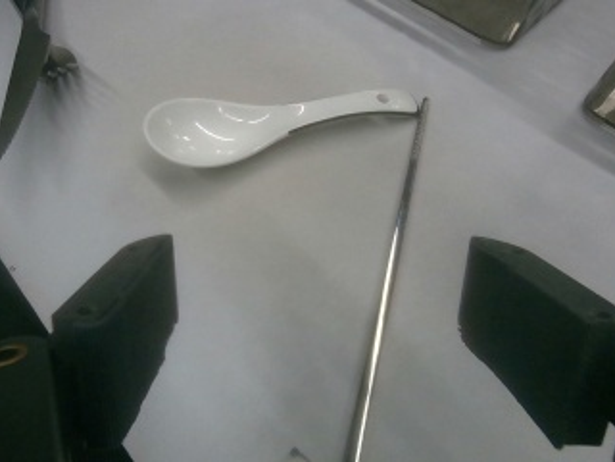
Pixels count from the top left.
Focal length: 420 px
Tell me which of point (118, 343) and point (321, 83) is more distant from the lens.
Point (321, 83) is deeper.

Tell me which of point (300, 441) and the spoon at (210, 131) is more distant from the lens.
The spoon at (210, 131) is deeper.

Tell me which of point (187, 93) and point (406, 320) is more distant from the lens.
Point (187, 93) is deeper.

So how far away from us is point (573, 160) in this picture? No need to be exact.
I'd say 21 cm.

